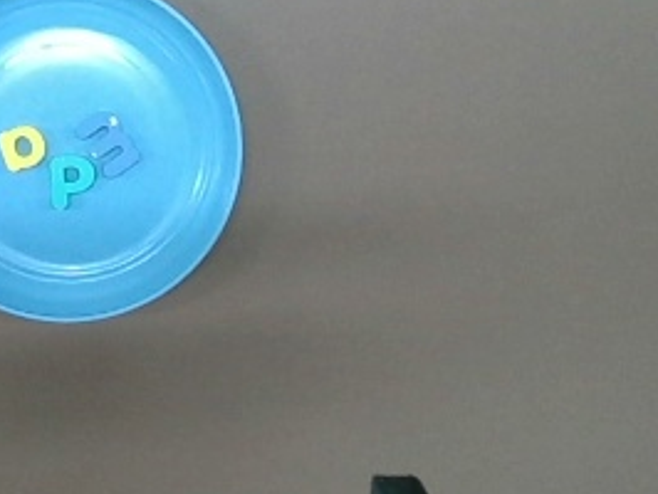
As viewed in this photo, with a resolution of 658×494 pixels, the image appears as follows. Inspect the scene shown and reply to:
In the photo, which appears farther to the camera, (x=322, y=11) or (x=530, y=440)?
(x=530, y=440)

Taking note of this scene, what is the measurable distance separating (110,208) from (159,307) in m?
0.069

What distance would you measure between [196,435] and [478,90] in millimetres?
268

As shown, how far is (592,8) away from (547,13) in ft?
0.089

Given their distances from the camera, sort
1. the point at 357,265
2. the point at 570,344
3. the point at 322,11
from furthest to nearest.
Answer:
the point at 570,344, the point at 357,265, the point at 322,11

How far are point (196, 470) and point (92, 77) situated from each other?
0.248 meters

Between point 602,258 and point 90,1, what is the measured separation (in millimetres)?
345

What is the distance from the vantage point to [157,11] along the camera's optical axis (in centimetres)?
51.6

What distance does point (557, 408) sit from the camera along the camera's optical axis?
0.640 metres

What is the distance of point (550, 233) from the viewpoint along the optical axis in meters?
0.615

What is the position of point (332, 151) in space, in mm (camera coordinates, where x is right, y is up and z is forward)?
(1, 57, 576)

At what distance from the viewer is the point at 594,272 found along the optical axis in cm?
62.6

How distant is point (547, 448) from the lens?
644 millimetres

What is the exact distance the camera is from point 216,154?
0.545 metres

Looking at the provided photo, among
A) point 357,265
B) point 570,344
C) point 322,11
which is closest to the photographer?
point 322,11

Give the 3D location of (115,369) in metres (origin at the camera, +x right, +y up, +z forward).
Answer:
(-0.129, -0.074, 0.575)

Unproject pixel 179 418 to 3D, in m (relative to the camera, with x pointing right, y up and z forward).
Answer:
(-0.092, -0.104, 0.590)

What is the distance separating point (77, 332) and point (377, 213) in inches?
7.57

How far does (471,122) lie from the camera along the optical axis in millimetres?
590

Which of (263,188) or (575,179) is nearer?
(263,188)

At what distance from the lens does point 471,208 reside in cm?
60.1

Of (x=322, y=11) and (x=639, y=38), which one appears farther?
(x=639, y=38)

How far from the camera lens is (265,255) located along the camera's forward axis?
580mm
